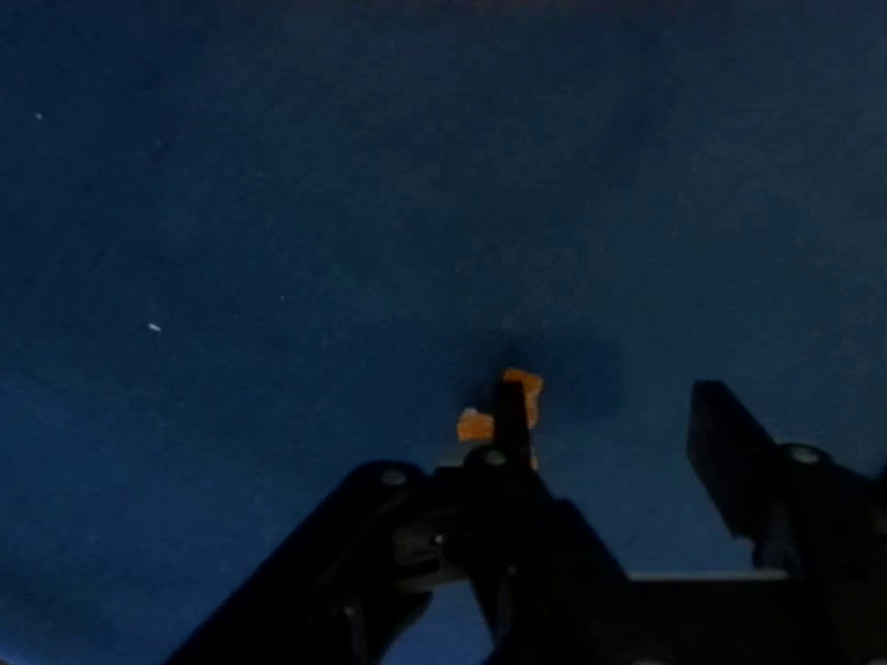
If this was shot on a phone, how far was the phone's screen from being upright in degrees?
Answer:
76 degrees.
